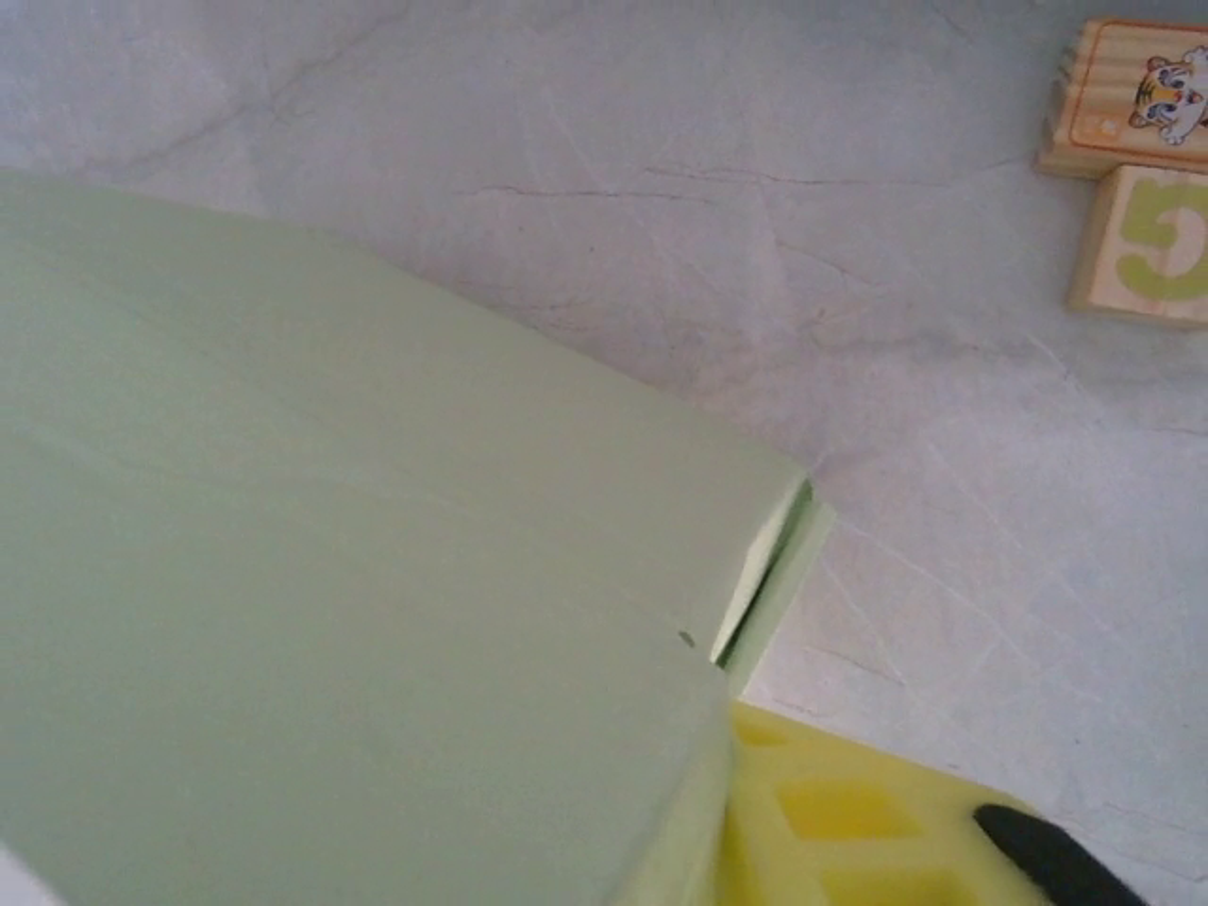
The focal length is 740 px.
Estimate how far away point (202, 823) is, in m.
0.057
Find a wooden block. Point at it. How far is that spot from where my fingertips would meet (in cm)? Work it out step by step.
Where the fingertips would meet: at (607, 735), depth ≈ 9.3 cm
Wooden block: at (1142, 263), depth ≈ 15.7 cm
Ahead = object depth - fingertip depth = 15.7 - 9.3 = 6.4 cm
Right of the fingertips ≈ 11.6 cm
Down from the fingertips ≈ -7.6 cm
Distance = √(ahead² + right² + down²) = √(6.4² + 11.6² + (-7.6)²) = 15.3 cm
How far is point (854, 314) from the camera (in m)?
0.186
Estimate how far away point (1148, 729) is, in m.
0.173
